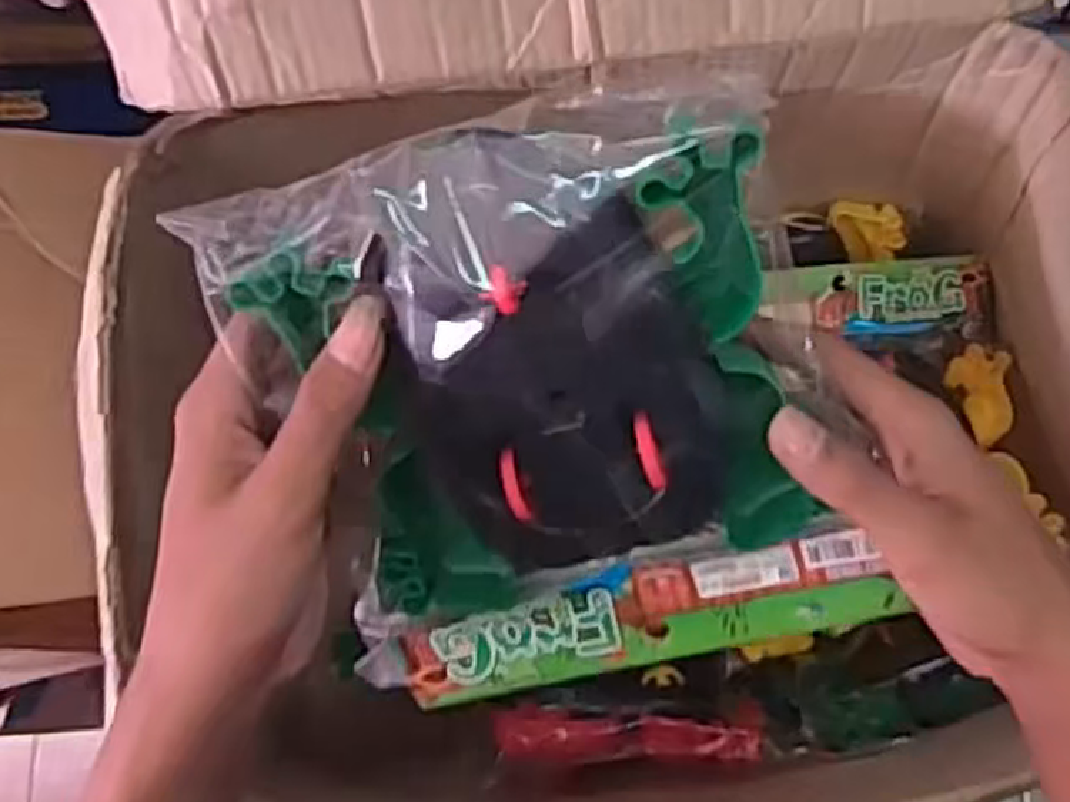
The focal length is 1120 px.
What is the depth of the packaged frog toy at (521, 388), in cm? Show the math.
Endpoints: (201, 298), (769, 122)
Physical span ≈ 19.3 cm
Span in the image = √((769 − 201)² + (298 − 122)²) = 595 px
Depth = focal length × physical span ÷ span in the image = 1120 × 19.3 ÷ 595 = 36.3 cm
